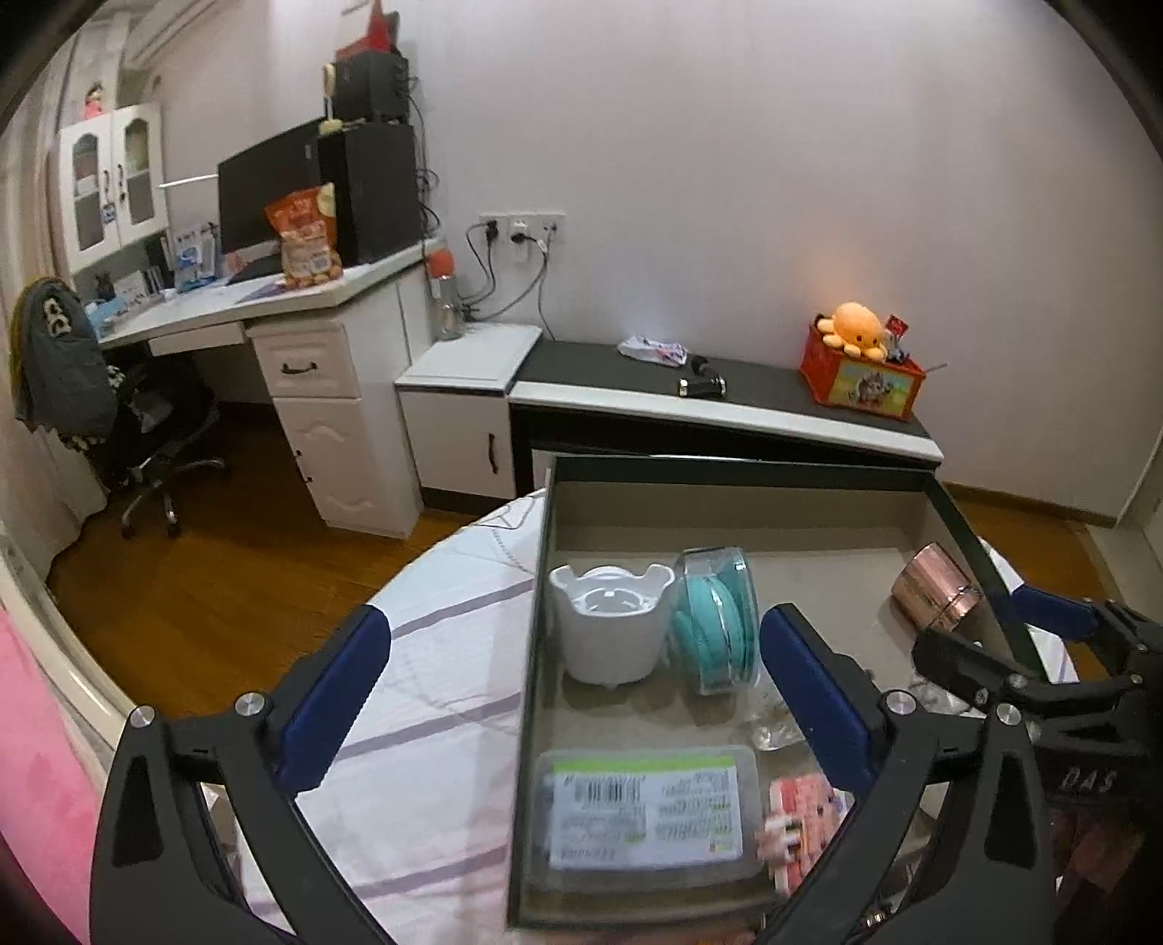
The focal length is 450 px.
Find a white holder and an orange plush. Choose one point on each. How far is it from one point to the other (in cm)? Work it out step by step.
White holder: pixel (611, 611), depth ≈ 18.4 cm
Orange plush: pixel (854, 329), depth ≈ 92.7 cm
Offset in the image plane ≈ 82.7 cm
Depth offset = 92.7 - 18.4 = 74.3 cm
Straight-line distance = √(offset in the image plane² + depth offset²) = √(82.7² + 74.3²) = 111.2 cm
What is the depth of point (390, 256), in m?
0.97
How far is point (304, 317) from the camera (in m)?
0.80
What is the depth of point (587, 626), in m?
0.18
